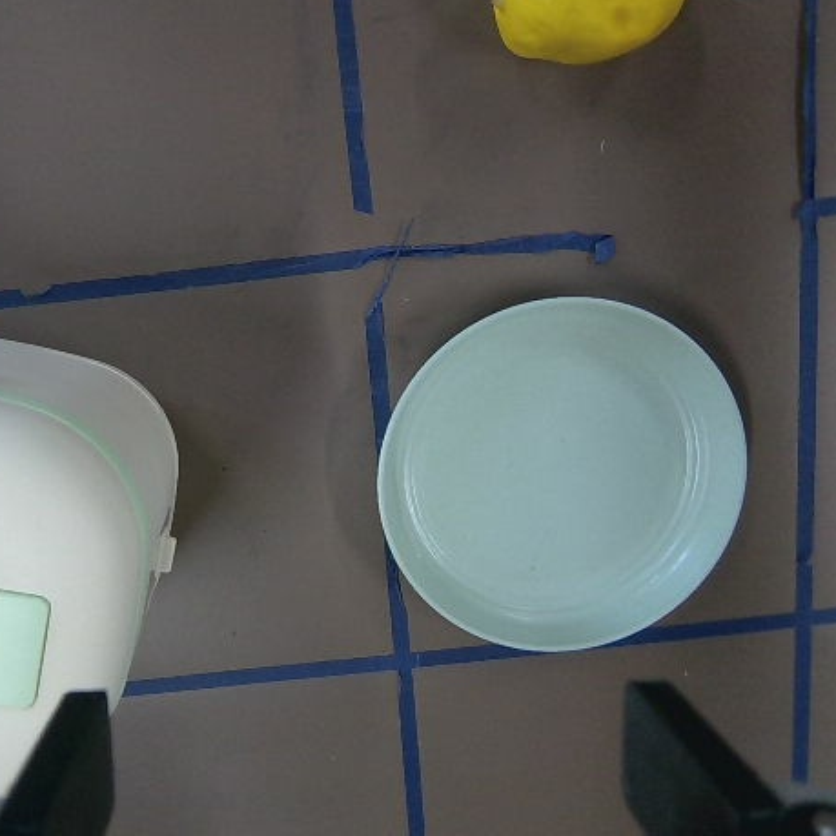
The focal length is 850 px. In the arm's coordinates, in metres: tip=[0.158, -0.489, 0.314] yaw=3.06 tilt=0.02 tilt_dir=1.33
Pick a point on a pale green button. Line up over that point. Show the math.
Pale green button: pixel (10, 627)
Spot straight below the gripper: (323, 425)
Error right in the picture: about -0.115 m
Error up in the picture: about -0.039 m
Picture right, in the arm's axes = (cos(yaw), sin(yaw)) = (cos(3.06), sin(3.06)) = (-0.997, 0.082)
Picture up, in the arm's axes = (-sin(yaw), cos(yaw)) = (-0.082, -0.997)
Move = error right * picture right + error up * picture up = -0.115 * (-0.997, 0.082) + (-0.039) * (-0.082, -0.997) = (0.118, 0.029) m
New position = tip + move = (0.158, -0.489) + (0.118, 0.029) = (0.276, -0.460) m
Distance to move = sqrt(0.118^2 + 0.029^2) = 0.122 m
Lined up before moving (within 0.02 m)? 0.122 >= 0.02, so no
